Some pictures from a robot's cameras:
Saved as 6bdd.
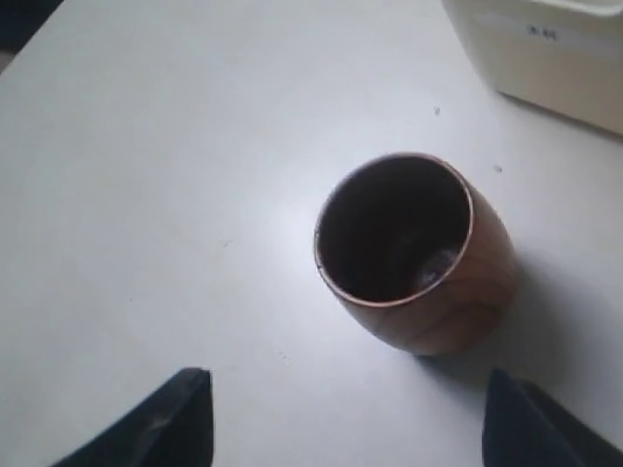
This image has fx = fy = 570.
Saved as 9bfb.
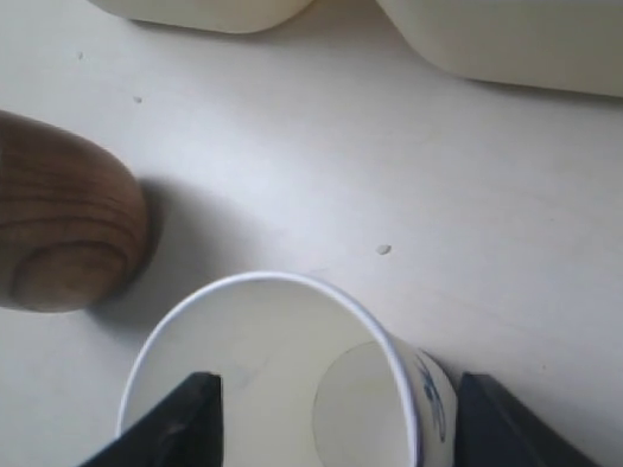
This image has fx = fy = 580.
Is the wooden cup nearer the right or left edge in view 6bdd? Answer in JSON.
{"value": "right"}
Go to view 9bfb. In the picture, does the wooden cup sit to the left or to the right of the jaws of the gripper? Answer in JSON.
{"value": "left"}
